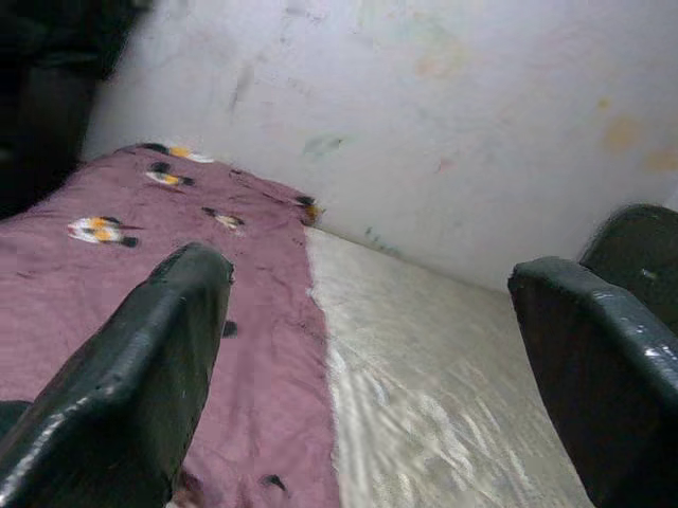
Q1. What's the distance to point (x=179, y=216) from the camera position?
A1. roughly 1.055 metres

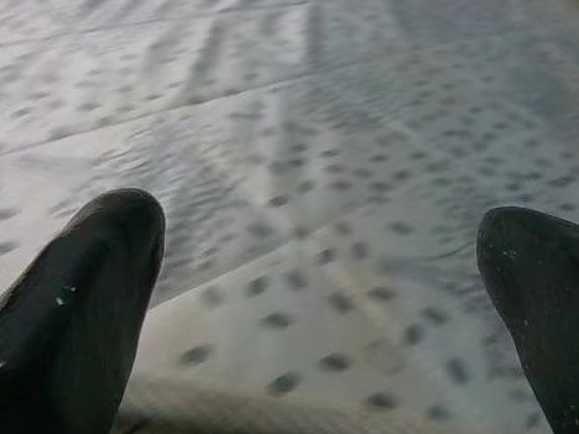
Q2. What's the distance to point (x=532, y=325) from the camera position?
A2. roughly 0.085 metres

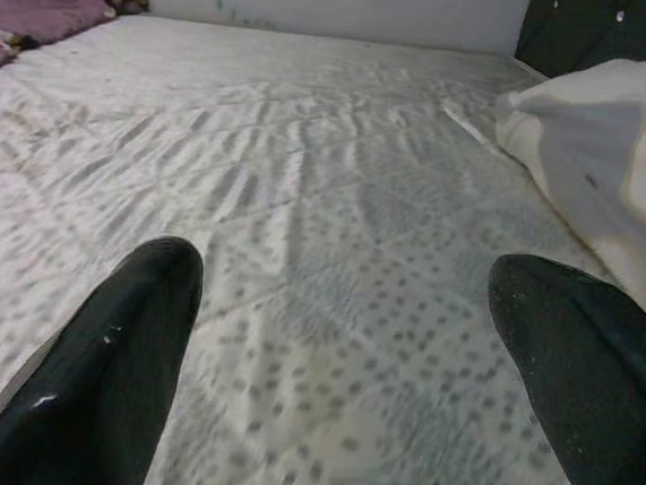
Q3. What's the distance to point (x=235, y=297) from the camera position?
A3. roughly 0.333 metres

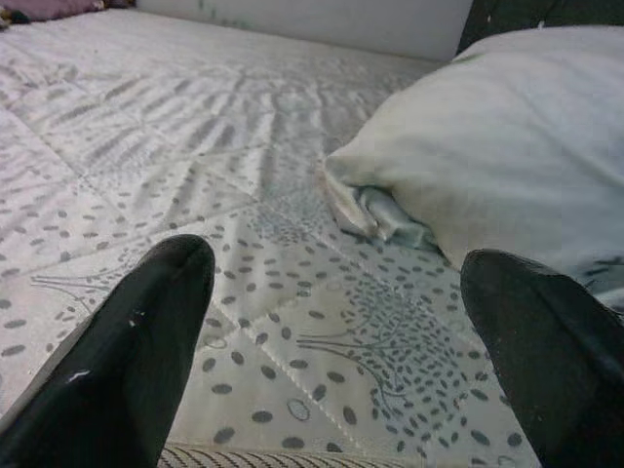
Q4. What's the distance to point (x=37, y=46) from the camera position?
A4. roughly 0.674 metres

